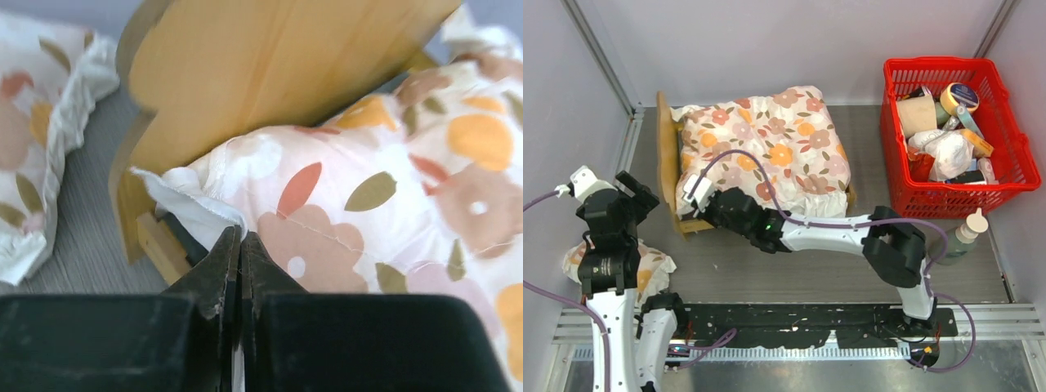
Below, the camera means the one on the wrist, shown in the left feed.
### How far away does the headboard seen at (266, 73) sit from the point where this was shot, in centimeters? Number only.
19.3

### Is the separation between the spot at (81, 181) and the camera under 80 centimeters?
yes

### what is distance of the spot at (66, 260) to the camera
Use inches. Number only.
11.7

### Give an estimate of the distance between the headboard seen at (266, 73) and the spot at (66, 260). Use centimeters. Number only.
23.6

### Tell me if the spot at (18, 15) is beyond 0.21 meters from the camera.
yes

